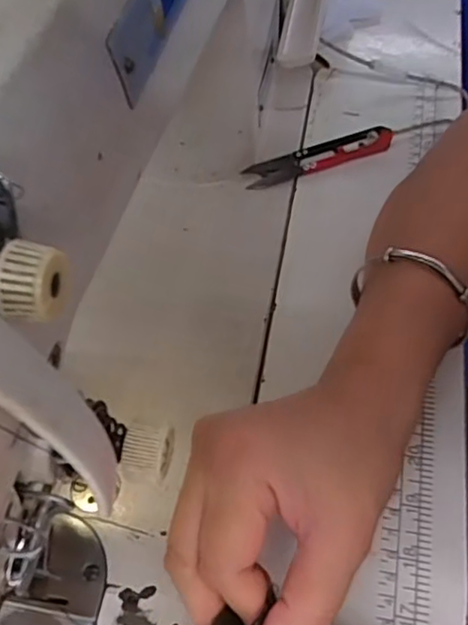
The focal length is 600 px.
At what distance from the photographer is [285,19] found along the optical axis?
438 millimetres

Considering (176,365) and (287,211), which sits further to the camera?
(287,211)

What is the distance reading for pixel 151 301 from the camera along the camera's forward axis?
363 mm

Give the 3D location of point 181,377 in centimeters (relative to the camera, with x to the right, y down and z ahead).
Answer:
(-3.0, 3.6, 33.7)

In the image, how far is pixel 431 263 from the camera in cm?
29.2

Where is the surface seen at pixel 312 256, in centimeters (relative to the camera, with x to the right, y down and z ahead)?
(5.0, -3.6, 37.8)

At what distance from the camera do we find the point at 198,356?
0.345 m

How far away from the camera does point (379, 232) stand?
356 millimetres

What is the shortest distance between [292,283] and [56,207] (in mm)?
231

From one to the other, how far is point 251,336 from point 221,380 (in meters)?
0.033

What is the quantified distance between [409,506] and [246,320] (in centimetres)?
13.6

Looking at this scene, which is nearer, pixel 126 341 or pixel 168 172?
pixel 126 341

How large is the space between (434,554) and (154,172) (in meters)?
0.284

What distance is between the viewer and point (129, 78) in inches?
7.26

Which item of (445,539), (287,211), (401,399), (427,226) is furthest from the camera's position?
(287,211)

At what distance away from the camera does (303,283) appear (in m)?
0.369

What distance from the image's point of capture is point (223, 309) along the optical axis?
0.359 m

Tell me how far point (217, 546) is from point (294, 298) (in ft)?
0.596

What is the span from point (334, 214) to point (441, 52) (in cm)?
39.1

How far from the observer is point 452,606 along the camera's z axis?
27.0 cm

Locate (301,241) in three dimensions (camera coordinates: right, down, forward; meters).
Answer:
(0.043, -0.045, 0.383)

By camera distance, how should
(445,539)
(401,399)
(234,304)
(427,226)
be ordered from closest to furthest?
1. (401,399)
2. (445,539)
3. (427,226)
4. (234,304)

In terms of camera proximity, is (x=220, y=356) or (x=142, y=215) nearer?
(x=220, y=356)
